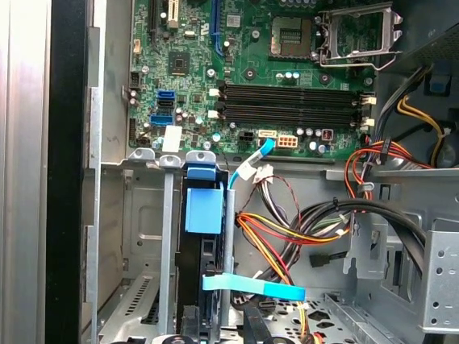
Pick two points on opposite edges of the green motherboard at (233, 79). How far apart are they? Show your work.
Real span ≈ 24.5 cm
Edge pixels: (130, 79), (373, 79)
Span in the image = 373 − 130 = 243 px
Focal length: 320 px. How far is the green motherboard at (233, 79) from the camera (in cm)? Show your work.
Depth = focal length × real span / span in the image = 320 × 24.5 / 243 = 32.3 cm
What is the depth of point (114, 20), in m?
0.272
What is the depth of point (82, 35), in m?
0.166
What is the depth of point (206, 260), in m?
0.195
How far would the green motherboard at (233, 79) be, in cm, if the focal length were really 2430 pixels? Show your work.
Depth = focal length × real span / span in the image = 2430 × 24.5 / 243 = 245.0 cm
